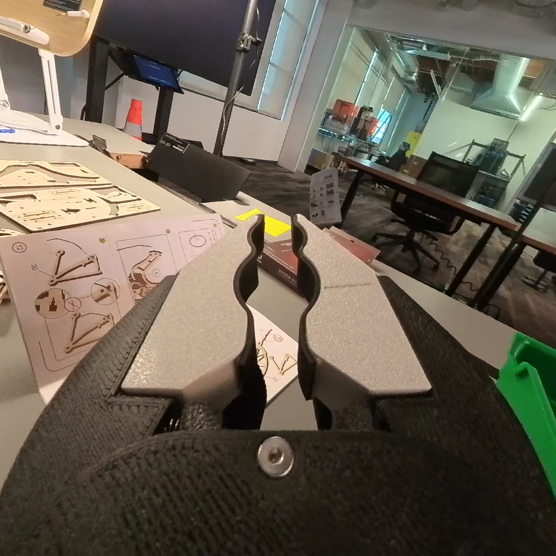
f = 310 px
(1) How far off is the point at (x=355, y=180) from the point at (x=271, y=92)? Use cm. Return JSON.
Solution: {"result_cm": 299.7}
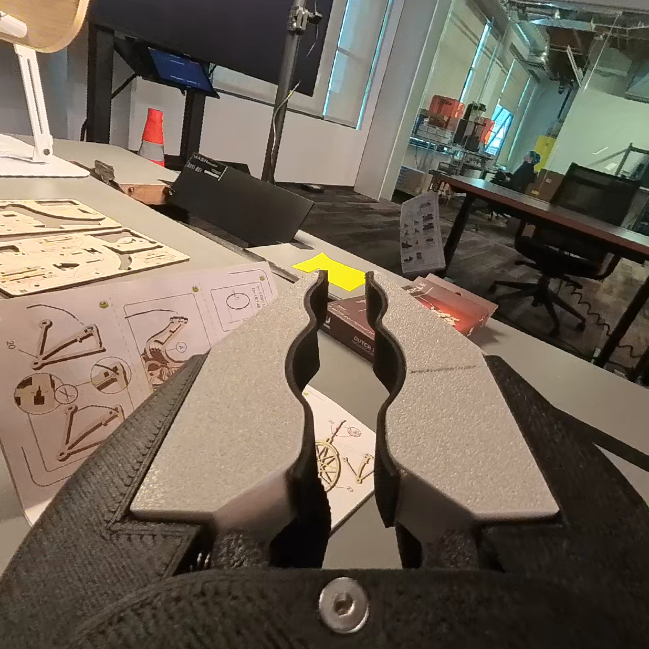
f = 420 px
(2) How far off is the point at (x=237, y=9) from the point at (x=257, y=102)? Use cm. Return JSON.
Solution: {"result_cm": 206.8}
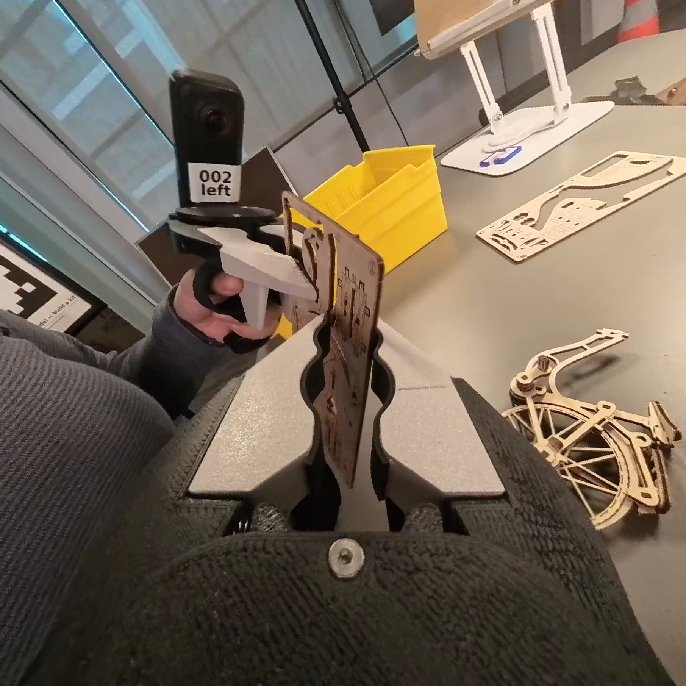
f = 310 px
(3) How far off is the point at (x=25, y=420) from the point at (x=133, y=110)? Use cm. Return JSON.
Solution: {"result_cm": 312.9}
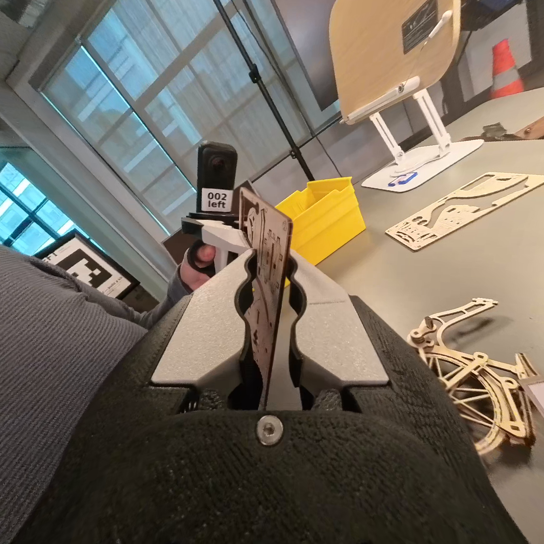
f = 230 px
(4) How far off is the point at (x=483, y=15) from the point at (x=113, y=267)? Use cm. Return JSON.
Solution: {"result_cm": 193.2}
